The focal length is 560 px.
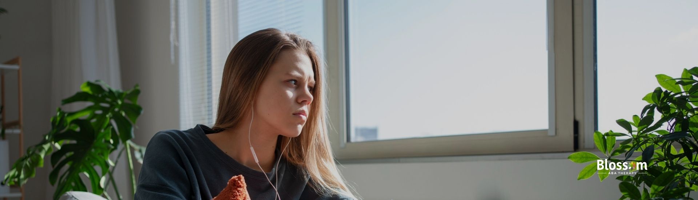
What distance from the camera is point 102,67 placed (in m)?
3.34

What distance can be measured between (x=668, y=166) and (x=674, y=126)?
93mm

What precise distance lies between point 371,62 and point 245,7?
89cm

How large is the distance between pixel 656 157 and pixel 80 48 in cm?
308

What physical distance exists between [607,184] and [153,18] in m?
2.76

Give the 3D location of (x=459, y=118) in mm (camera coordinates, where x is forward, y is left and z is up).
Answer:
(2037, -400, -68)

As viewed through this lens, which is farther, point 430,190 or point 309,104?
point 430,190

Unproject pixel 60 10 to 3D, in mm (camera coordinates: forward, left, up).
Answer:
(3396, 1741, 544)

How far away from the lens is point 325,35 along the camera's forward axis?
2.51m

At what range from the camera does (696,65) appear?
1.50 metres

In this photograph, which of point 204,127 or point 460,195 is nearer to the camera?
point 204,127

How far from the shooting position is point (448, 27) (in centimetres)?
206

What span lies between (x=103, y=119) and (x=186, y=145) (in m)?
1.27

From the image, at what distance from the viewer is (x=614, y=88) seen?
1.65m

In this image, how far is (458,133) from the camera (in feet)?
6.69

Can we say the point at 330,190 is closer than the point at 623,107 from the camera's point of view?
Yes

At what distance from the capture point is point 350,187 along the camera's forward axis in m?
2.16

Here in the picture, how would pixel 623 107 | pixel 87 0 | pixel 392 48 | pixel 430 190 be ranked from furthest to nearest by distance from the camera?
pixel 87 0 > pixel 392 48 > pixel 430 190 > pixel 623 107

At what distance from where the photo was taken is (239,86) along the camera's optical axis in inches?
47.8

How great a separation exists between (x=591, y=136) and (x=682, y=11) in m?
0.42

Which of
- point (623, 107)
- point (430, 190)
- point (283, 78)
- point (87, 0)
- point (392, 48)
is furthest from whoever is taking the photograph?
point (87, 0)

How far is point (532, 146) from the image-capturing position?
5.92ft

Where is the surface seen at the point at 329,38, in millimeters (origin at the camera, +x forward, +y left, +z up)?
(2496, 88, 275)
